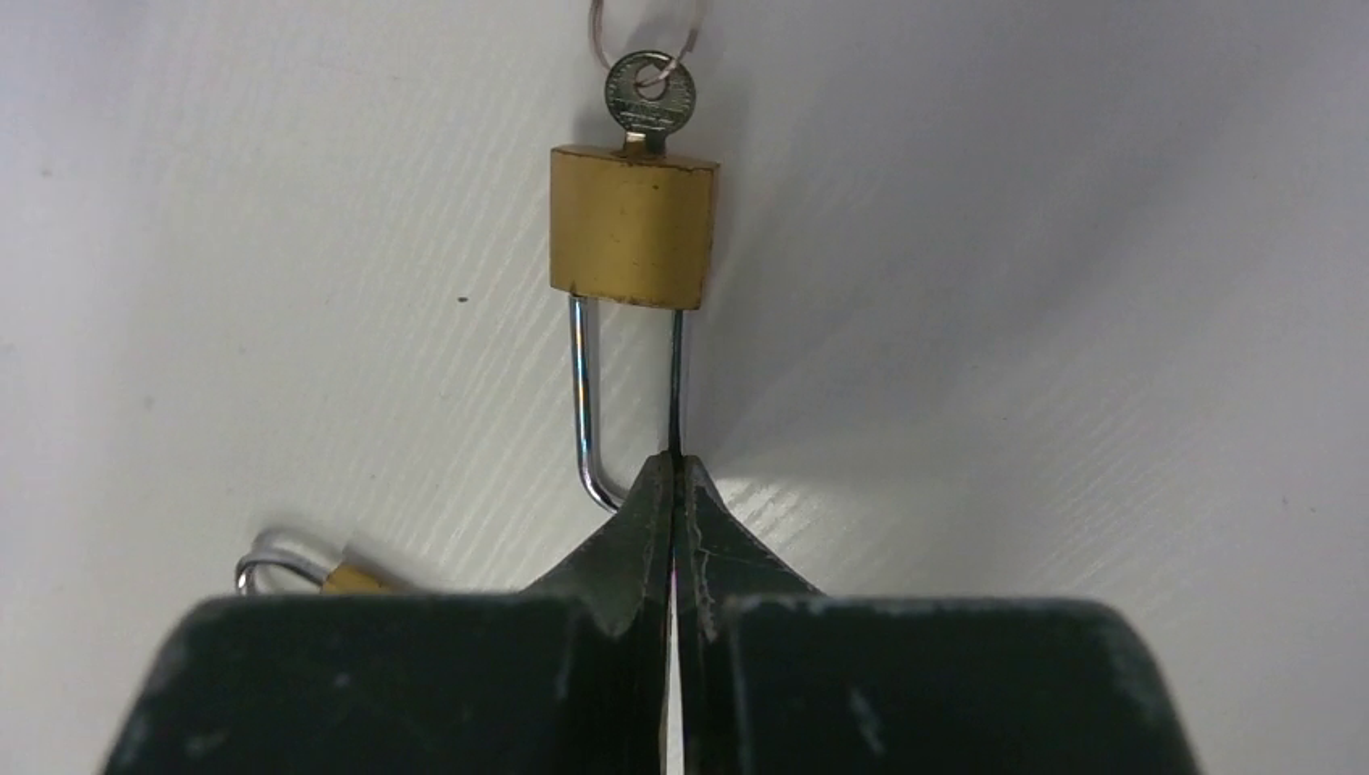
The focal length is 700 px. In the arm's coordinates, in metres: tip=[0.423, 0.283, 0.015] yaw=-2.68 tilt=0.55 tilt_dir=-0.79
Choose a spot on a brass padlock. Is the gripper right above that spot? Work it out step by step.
Brass padlock: pixel (635, 194)
Spot straight below the gripper: (677, 458)
Gap right in the picture ≈ -0.004 m
Gap up in the picture ≈ 0.058 m
Picture right, in the arm's axes = (cos(yaw), sin(yaw)) = (cos(-2.68), sin(-2.68)) = (-0.895, -0.445)
Picture up, in the arm's axes = (-sin(yaw), cos(yaw)) = (0.445, -0.895)
Move = gap right × picture right + gap up × picture up = -0.004 × (-0.895, -0.445) + 0.058 × (0.445, -0.895) = (0.029, -0.050) m
Goal = tip + move = (0.423, 0.283) + (0.029, -0.050) = (0.452, 0.233) m
Length of the move = √(0.029² + (-0.050)²) = 0.058 m
Lined up (within 0.02 m)? 0.058 ≥ 0.02, so no
